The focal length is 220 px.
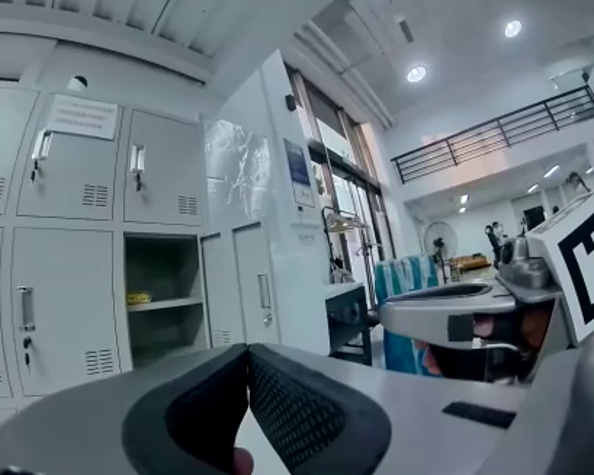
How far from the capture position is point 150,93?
39.90 inches

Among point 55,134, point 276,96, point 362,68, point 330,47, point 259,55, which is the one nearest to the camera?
point 55,134

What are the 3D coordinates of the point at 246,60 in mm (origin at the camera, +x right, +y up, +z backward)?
(-292, 1248, -1265)

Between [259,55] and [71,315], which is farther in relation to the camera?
[259,55]

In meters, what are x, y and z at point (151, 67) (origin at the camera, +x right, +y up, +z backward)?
(-0.907, 1.178, -1.041)

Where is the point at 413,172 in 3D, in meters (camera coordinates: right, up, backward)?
(3.587, 1.950, -6.485)

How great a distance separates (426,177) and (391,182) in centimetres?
103.4

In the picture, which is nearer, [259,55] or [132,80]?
[132,80]

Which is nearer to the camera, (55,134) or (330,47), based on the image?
(55,134)

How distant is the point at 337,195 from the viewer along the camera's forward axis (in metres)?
3.502

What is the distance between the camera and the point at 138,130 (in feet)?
1.784

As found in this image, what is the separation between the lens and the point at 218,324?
24.01 inches

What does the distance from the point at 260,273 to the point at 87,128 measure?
0.667 m

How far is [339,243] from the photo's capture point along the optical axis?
311.3 cm

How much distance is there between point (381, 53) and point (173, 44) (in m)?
5.184

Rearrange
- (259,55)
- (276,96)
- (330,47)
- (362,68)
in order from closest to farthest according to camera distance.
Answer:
(259,55)
(276,96)
(330,47)
(362,68)

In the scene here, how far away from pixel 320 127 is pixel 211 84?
284.2cm

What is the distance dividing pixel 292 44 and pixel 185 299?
463.1cm

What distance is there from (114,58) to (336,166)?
3468 mm

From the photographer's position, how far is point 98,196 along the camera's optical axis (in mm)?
423

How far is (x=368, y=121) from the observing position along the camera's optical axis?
637.9 cm

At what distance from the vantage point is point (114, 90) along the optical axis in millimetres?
821

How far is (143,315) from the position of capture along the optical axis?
766 mm
